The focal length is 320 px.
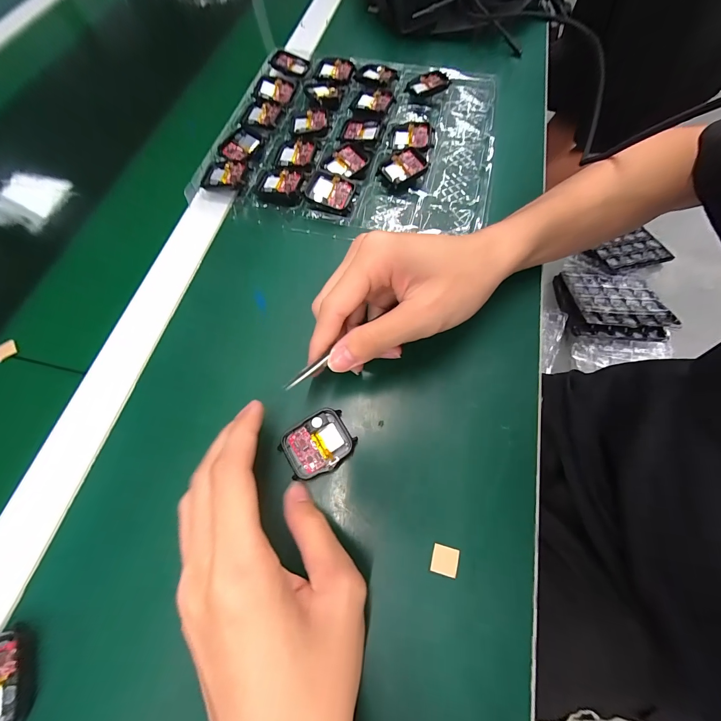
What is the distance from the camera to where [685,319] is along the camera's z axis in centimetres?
109.8

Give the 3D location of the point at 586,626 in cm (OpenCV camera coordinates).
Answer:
(20.0, 23.5, 28.4)

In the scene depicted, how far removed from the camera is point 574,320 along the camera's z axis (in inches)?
39.53

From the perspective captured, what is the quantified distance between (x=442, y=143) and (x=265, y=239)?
0.713ft

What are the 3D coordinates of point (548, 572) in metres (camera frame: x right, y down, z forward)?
(0.184, 0.207, 0.315)

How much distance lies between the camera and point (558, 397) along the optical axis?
0.479 metres

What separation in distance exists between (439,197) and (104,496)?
37.1 cm

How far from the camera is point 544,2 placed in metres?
0.436

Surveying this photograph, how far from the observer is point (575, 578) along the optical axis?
1.014 ft

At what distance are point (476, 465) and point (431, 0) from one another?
1.868 feet

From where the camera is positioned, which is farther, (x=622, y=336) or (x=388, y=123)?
(x=622, y=336)

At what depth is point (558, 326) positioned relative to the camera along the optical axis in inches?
39.10

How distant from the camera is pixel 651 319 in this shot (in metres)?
0.984

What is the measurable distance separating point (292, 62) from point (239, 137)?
14.3 centimetres

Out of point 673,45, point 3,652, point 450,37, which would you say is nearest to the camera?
point 3,652

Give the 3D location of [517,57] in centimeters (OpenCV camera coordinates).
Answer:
(19.9, -38.4, 40.7)

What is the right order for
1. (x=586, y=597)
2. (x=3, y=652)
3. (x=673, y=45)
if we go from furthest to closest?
(x=673, y=45), (x=586, y=597), (x=3, y=652)

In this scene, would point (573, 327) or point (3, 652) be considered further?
point (573, 327)

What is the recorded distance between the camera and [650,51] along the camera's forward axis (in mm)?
549

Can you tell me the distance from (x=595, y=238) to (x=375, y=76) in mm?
307

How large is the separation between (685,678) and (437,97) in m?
0.590

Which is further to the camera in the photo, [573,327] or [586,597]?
[573,327]

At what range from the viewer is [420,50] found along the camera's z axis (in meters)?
0.425
